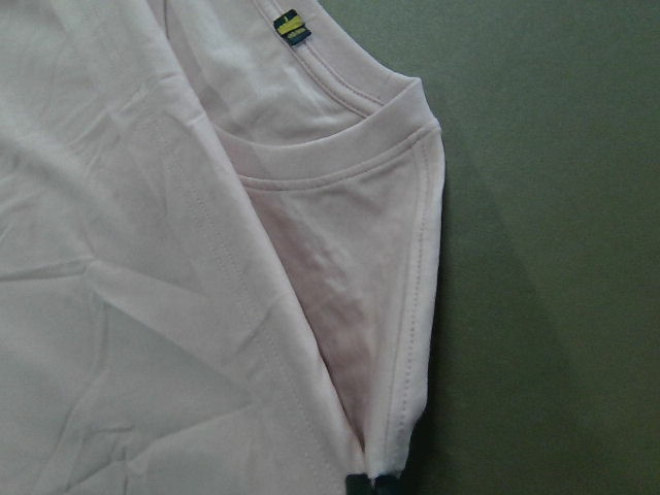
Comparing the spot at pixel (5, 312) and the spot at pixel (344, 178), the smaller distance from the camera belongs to the spot at pixel (344, 178).
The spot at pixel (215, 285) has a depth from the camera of 20.8 centimeters.
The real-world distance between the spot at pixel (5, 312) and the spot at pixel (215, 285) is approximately 11.9 centimeters.
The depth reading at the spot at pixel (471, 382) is 18.7 centimeters.
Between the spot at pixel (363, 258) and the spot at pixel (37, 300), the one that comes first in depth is the spot at pixel (363, 258).
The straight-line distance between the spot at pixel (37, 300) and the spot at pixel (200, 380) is 9.8 centimeters.
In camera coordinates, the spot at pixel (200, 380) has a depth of 20.8 centimeters.
